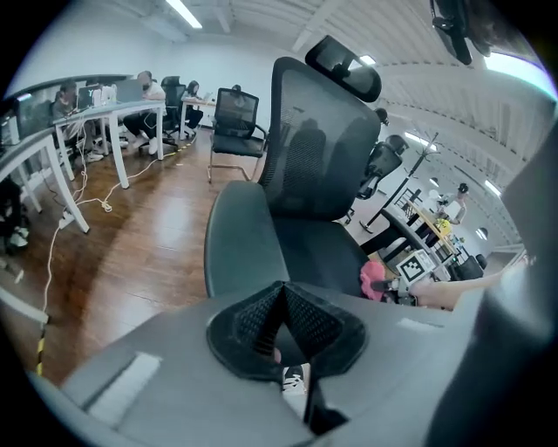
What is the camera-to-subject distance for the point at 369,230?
5.824ft

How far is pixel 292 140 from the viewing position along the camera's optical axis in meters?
0.36

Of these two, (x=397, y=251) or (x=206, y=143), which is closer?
(x=397, y=251)

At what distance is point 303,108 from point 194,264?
904mm

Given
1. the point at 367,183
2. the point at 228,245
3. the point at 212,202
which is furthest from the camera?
the point at 367,183

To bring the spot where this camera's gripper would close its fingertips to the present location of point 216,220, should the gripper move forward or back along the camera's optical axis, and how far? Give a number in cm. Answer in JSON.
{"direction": "forward", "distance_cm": 3.1}

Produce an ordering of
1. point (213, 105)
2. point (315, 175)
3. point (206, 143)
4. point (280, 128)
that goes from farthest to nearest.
point (213, 105) > point (206, 143) > point (315, 175) > point (280, 128)

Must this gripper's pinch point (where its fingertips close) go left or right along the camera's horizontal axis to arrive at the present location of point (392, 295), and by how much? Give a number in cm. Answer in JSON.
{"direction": "right", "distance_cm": 32.1}

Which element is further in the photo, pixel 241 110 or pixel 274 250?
pixel 241 110

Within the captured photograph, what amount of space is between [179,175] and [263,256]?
5.314ft

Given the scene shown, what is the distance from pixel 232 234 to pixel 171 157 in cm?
207.5

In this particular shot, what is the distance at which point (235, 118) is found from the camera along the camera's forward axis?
1.19 m

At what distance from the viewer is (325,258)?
413 mm

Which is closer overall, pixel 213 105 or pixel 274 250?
pixel 274 250

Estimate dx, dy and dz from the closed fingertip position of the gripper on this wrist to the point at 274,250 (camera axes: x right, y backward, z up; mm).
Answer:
(-14, -29, 22)

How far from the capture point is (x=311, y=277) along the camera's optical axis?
1.138 ft

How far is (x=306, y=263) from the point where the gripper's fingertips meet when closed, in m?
0.29

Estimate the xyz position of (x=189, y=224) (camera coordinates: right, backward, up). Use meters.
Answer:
(-0.655, -0.854, -0.028)

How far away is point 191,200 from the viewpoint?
102.4cm

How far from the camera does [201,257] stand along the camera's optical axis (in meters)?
0.73

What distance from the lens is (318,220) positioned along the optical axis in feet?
1.87

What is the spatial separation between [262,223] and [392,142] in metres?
1.62

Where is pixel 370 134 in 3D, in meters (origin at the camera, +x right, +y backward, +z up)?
(0.382, -0.424, 0.363)

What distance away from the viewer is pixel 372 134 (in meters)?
0.42

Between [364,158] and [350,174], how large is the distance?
10.6 cm

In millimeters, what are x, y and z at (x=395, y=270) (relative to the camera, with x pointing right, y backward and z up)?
(1553, -1366, -660)

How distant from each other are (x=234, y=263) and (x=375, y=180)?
171.6cm
